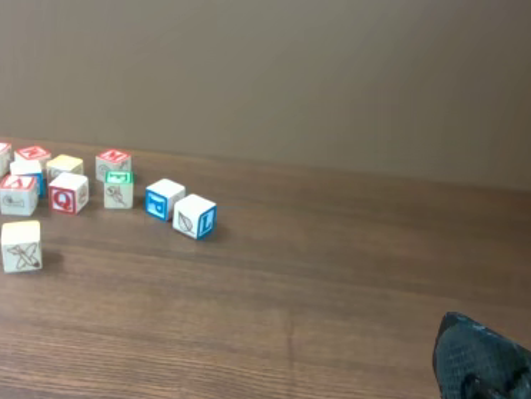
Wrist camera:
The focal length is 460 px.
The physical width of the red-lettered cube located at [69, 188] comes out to 0.04 metres.
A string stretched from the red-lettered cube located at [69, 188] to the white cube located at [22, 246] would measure 0.10 metres.
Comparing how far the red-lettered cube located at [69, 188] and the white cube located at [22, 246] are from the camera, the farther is the red-lettered cube.
